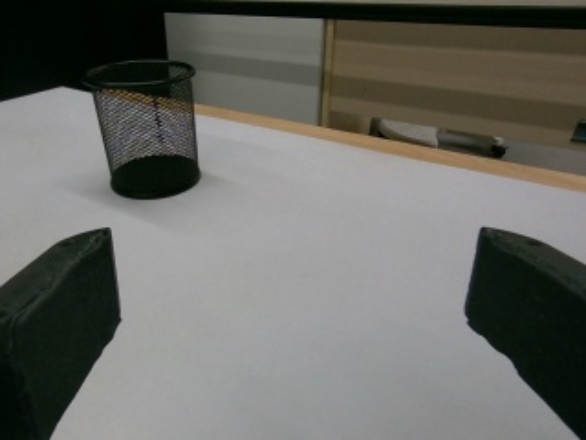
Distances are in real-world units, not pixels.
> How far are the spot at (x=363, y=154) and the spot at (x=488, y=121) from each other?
roughly 109.9 cm
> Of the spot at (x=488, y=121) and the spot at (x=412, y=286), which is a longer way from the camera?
the spot at (x=488, y=121)
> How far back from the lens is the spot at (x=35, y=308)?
roughly 5.9 cm
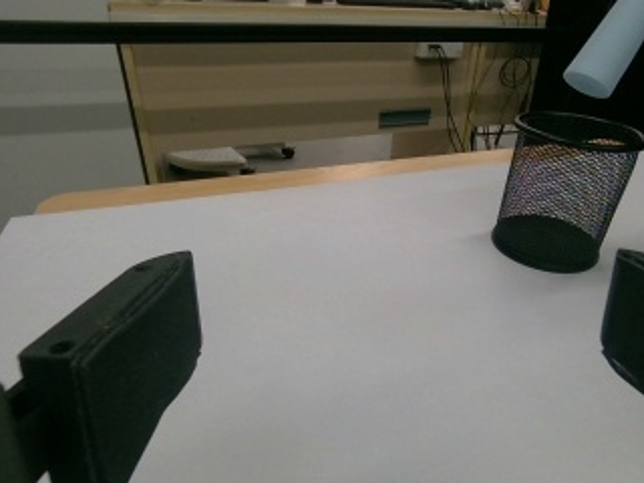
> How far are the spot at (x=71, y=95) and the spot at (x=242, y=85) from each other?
roughly 46.5 cm
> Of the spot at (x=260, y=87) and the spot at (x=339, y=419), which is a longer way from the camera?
the spot at (x=260, y=87)
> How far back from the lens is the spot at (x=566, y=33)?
roughly 132.9 cm
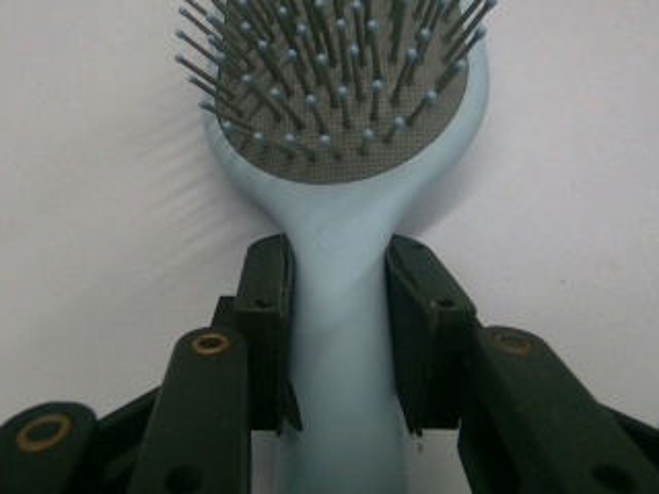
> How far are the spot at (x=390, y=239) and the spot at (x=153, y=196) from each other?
roughly 6.7 cm
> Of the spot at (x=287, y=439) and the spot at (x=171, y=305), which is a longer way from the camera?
the spot at (x=171, y=305)
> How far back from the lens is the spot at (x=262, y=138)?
roughly 9.3 cm
